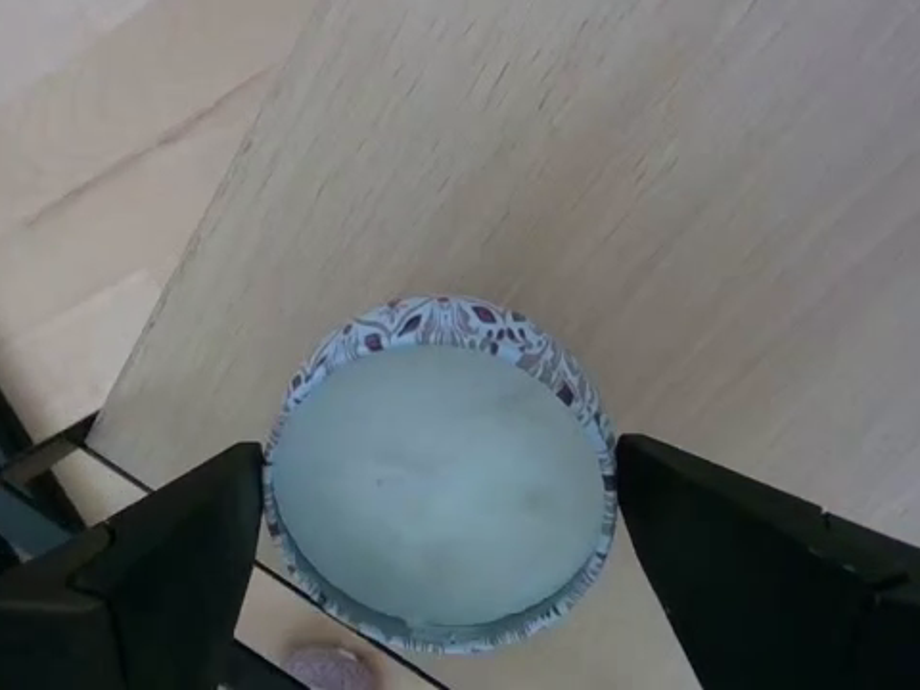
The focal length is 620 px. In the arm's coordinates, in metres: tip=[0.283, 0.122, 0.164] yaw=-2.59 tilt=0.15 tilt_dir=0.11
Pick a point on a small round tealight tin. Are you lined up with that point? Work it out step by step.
Small round tealight tin: pixel (439, 485)
Where the gripper would land: (433, 459)
Offset right in the image ≈ 0.002 m
Offset up in the image ≈ -0.001 m
Image right, in the arm's axes = (cos(yaw), sin(yaw)) = (cos(-2.59), sin(-2.59)) = (-0.852, -0.524)
Image up, in the arm's axes = (-sin(yaw), cos(yaw)) = (0.524, -0.852)
Move = offset right × image right + offset up × image up = 0.002 × (-0.852, -0.524) + (-0.001) × (0.524, -0.852) = (-0.002, 0.000) m
Target = tip + move = (0.283, 0.122) + (-0.002, 0.000) = (0.281, 0.122) m
Length of the move = √((-0.002)² + 0.000²) = 0.002 m
Lined up (within 0.02 m)? 0.002 < 0.02, so yes
